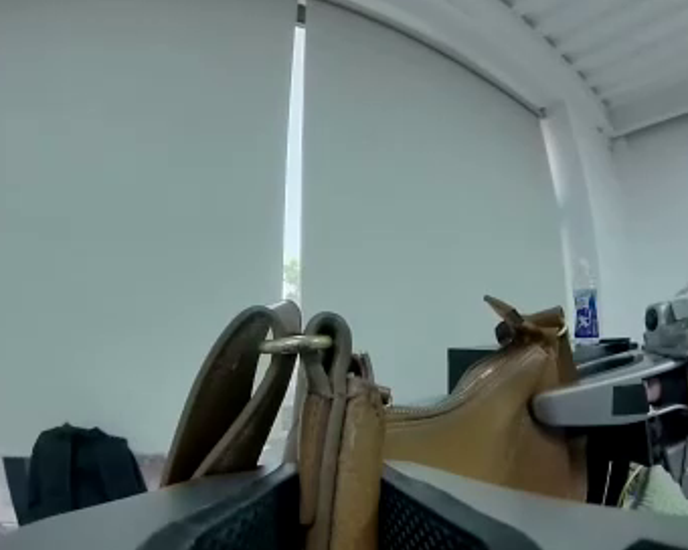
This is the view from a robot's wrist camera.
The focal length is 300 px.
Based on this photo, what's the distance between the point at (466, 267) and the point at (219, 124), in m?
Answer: ~1.097 metres
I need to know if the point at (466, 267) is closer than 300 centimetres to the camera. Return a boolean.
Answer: true
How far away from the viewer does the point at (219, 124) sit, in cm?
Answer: ~90.8 centimetres
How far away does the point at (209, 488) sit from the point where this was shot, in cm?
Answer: ~7.1 centimetres
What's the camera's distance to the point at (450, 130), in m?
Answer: ~1.375 metres
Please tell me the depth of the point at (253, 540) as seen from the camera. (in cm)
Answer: ~6.3 centimetres
